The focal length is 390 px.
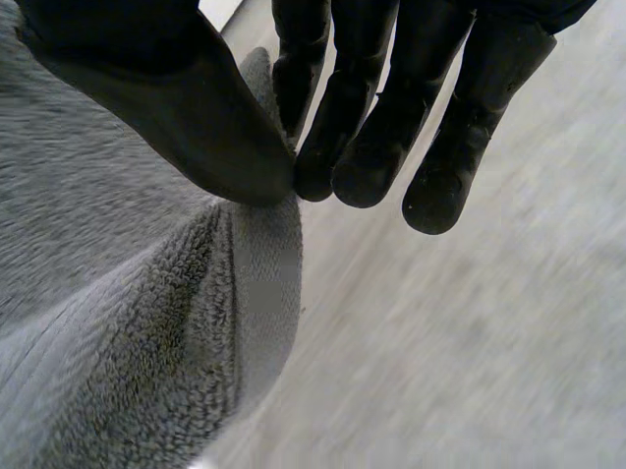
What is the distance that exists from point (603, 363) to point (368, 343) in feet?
0.947

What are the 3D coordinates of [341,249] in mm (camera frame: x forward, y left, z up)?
(631, -46, -24)

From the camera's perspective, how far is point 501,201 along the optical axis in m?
0.565

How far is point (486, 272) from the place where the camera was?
543 mm

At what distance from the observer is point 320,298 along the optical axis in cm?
61.8

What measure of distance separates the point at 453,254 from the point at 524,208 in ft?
0.383

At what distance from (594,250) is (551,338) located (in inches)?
5.08

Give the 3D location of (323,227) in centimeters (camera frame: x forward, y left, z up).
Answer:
(65.5, -1.8, 1.2)

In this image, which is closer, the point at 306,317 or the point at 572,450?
the point at 572,450

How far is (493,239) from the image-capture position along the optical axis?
553mm

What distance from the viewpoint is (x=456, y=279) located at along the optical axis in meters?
0.555

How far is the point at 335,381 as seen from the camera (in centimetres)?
57.0

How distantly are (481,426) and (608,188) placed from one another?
14.08 inches

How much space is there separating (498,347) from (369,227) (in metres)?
0.250

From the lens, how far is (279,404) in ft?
1.933

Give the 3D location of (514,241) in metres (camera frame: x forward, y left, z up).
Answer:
(0.542, -0.282, -0.010)

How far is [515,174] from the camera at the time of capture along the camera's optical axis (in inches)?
22.37

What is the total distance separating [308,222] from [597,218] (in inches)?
16.39

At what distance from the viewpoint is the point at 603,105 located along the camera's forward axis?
0.552m
